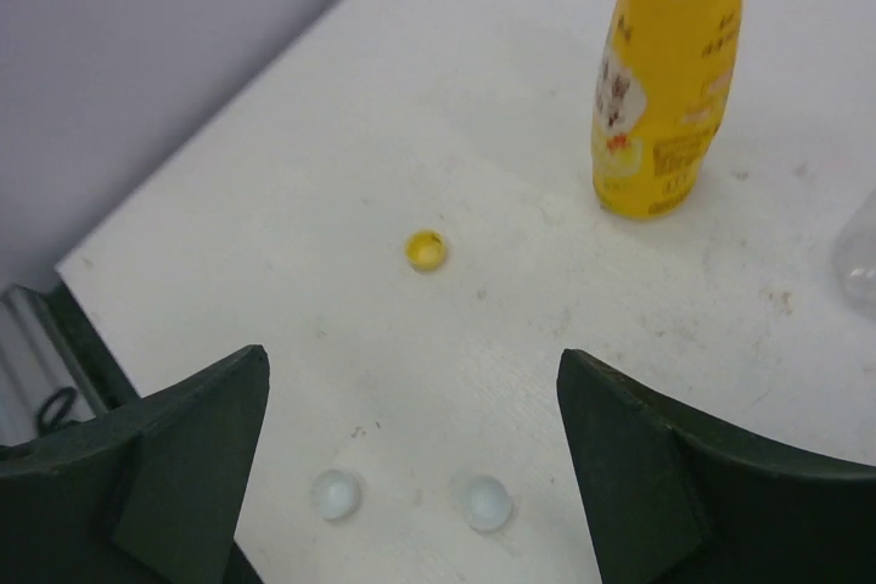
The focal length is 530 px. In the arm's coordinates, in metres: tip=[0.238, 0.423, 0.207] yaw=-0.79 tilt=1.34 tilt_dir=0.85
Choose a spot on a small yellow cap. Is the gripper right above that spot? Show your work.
Small yellow cap: at (425, 243)
Going straight down, the gripper lands at: (509, 462)
Offset right in the picture ≈ -0.054 m
Offset up in the picture ≈ 0.165 m
Picture right, in the arm's axes = (cos(yaw), sin(yaw)) = (cos(-0.79), sin(-0.79)) = (0.704, -0.710)
Picture up, in the arm's axes = (-sin(yaw), cos(yaw)) = (0.710, 0.704)
Move = offset right · picture right + offset up · picture up = -0.054 · (0.704, -0.710) + 0.165 · (0.710, 0.704) = (0.079, 0.154) m
New position = tip + move = (0.238, 0.423) + (0.079, 0.154) = (0.317, 0.577) m
Length of the move = √(0.079² + 0.154²) = 0.173 m
Lined up (within 0.02 m)? 0.173 ≥ 0.02, so no
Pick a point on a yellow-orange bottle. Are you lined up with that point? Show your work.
Yellow-orange bottle: at (672, 41)
Going straight down, the gripper lands at: (509, 462)
Offset right in the picture ≈ 0.107 m
Offset up in the picture ≈ 0.162 m
Picture right, in the arm's axes = (cos(yaw), sin(yaw)) = (cos(-0.79), sin(-0.79)) = (0.704, -0.710)
Picture up, in the arm's axes = (-sin(yaw), cos(yaw)) = (0.710, 0.704)
Move = offset right · picture right + offset up · picture up = 0.107 · (0.704, -0.710) + 0.162 · (0.710, 0.704) = (0.190, 0.038) m
New position = tip + move = (0.238, 0.423) + (0.190, 0.038) = (0.428, 0.461) m
Length of the move = √(0.190² + 0.038²) = 0.194 m
Lined up (within 0.02 m)? 0.194 ≥ 0.02, so no
